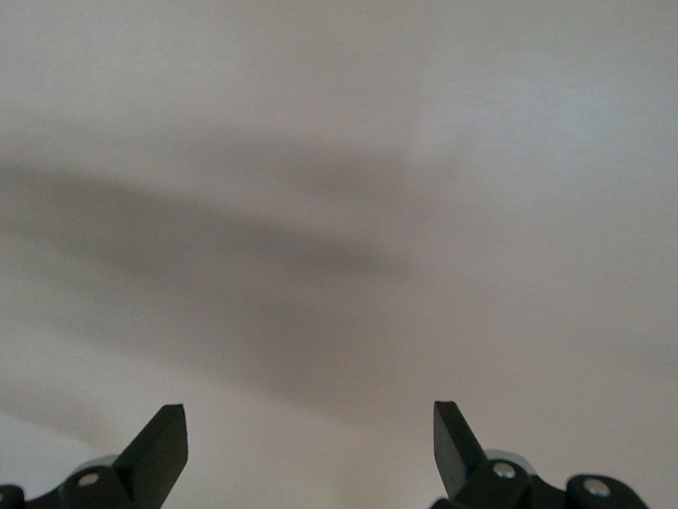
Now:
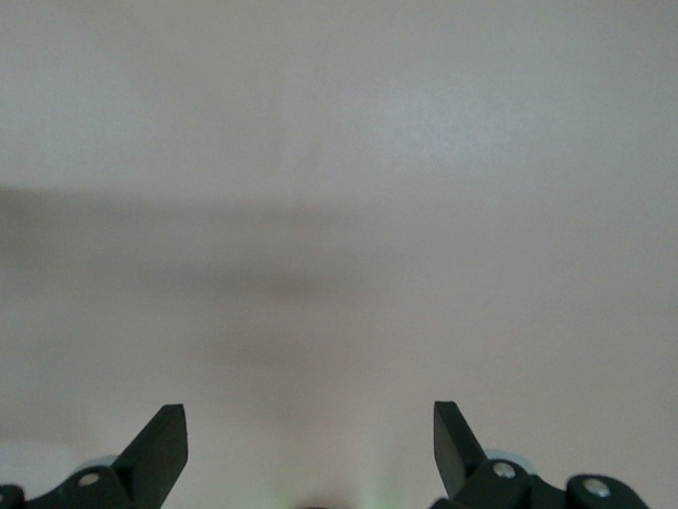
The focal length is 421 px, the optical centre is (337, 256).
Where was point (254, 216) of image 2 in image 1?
[358, 222]
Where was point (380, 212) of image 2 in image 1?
[547, 250]
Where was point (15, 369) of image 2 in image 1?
[41, 346]
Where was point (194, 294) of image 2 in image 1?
[259, 308]
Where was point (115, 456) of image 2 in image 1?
on the gripper
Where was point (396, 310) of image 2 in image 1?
[533, 390]
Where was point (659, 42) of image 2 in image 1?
out of view
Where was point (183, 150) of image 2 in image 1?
[276, 113]
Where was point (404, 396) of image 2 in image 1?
hidden
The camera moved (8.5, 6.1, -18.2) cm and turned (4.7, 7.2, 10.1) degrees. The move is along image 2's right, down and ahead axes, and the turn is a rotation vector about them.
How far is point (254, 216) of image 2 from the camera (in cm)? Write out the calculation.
In image 1: (358, 222)
Lens distortion: small
With the camera's turn undone = (358, 222) rotated by (-4.7, -7.2, -10.1) degrees = (302, 258)
Shift in x = 302 - 254 = 48 px
Pixels from centre = 302 - 337 = -35 px
Depth = (focal length * move right - pixels from centre * move ahead) / shift = (421 * 8.5 - (-35) * (-18.2)) / 48 = (3578.5 - 637) / 48 = 2941.5 / 48 = 61.3 cm
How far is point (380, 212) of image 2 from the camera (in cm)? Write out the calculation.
In image 1: (547, 250)
Lens distortion: small
With the camera's turn undone = (547, 250) rotated by (-4.7, -7.2, -10.1) degrees = (483, 254)
Shift in x = 483 - 380 = 103 px
Pixels from centre = 483 - 337 = 146 px
Depth = (focal length * move right - pixels from centre * move ahead) / shift = (421 * 8.5 - 146 * (-18.2)) / 103 = (3578.5 - (-2657.2)) / 103 = 6235.7 / 103 = 60.5 cm
